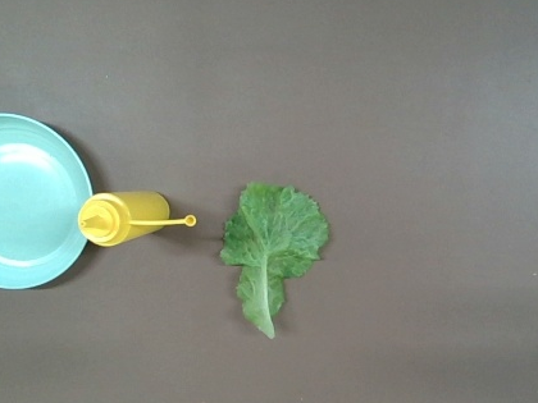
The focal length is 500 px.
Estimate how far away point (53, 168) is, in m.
0.57
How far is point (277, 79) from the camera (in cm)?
55.6
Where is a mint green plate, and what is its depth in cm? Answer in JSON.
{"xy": [5, 184], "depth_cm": 57.4}
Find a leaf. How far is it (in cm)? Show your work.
Pixel: (276, 236)
Endpoints: (238, 296), (300, 192)
Size in the image = √((300 − 238)² + (296 − 192)²) = 121 px
True size ≈ 14.1 cm
Distance from the camera = focal length × true size ÷ size in the image = 500 × 14.1 ÷ 121 = 58.3 cm
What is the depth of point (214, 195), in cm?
57.6
